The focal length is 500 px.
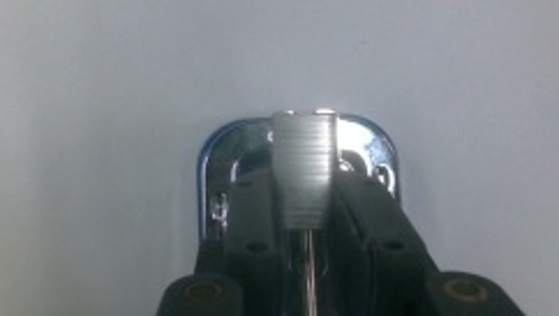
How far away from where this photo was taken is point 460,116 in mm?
151

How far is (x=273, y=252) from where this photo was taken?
0.08 m

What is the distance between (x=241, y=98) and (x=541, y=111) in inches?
3.49

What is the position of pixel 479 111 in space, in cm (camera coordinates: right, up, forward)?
(5.9, 1.3, 15.1)

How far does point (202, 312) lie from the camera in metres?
0.07

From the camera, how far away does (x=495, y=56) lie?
0.15 m

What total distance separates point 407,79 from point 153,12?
8.1cm

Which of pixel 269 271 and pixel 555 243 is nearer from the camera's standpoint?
pixel 269 271

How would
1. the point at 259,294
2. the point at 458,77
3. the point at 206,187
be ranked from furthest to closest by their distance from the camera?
1. the point at 458,77
2. the point at 206,187
3. the point at 259,294

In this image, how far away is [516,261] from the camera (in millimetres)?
144

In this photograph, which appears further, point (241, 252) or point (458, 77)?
point (458, 77)

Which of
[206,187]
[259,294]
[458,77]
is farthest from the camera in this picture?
[458,77]

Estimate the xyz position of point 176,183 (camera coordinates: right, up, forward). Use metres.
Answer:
(-0.031, -0.008, 0.148)

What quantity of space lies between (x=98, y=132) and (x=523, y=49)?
130mm

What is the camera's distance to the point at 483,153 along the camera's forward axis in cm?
14.9

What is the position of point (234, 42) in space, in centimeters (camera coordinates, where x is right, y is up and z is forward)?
(-1.4, 3.5, 15.5)

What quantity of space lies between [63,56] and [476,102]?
126 mm

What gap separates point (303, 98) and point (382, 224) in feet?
0.25

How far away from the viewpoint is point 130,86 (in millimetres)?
153

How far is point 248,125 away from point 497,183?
7.4 centimetres

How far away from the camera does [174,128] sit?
151 millimetres

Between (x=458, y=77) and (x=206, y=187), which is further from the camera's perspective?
(x=458, y=77)

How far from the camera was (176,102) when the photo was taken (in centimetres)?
15.2
